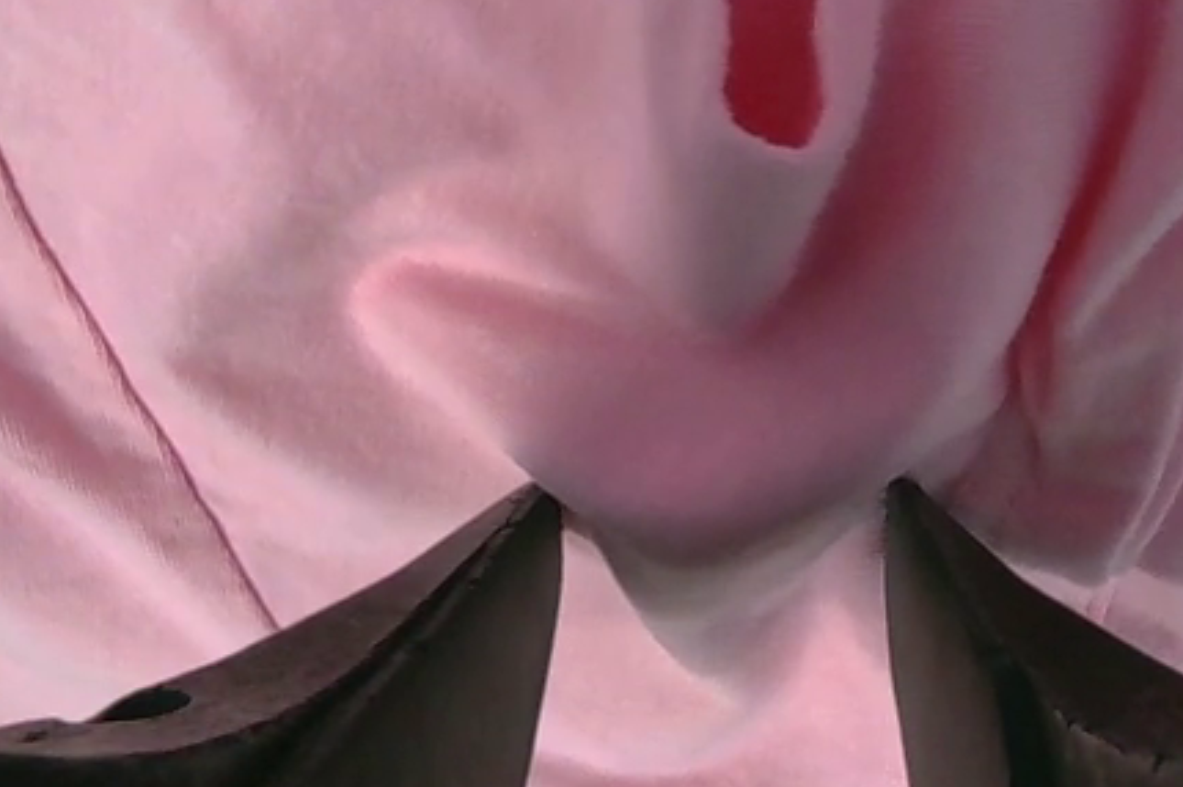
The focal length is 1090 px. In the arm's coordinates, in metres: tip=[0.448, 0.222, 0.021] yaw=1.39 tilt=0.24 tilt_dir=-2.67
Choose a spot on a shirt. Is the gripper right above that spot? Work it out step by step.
Shirt: at (268, 133)
Spot straight below the gripper: (717, 508)
Gap right in the picture ≈ -0.049 m
Gap up in the picture ≈ 0.054 m
Picture right, in the arm's axes = (cos(yaw), sin(yaw)) = (cos(1.39), sin(1.39)) = (0.180, 0.984)
Picture up, in the arm's axes = (-sin(yaw), cos(yaw)) = (-0.984, 0.180)
Move = gap right × picture right + gap up × picture up = -0.049 × (0.180, 0.984) + 0.054 × (-0.984, 0.180) = (-0.062, -0.038) m
Target = tip + move = (0.448, 0.222) + (-0.062, -0.038) = (0.386, 0.184) m
Length of the move = √((-0.062)² + (-0.038)²) = 0.073 m
Lined up (within 0.02 m)? 0.073 ≥ 0.02, so no
